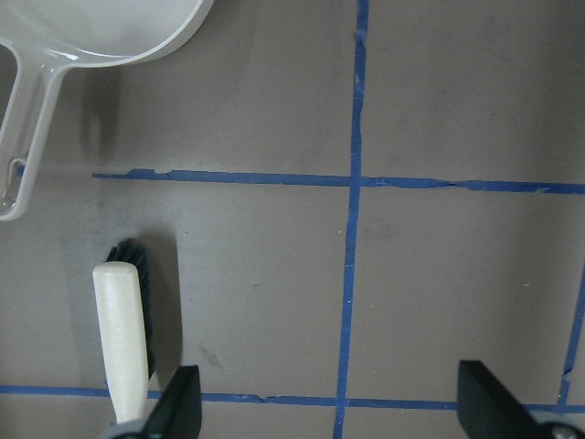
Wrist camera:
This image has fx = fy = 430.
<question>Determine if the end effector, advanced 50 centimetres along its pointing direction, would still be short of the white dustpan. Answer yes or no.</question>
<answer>No</answer>
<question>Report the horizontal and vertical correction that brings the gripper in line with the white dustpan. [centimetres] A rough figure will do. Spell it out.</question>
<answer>Twenty-three centimetres left / twenty centimetres up</answer>
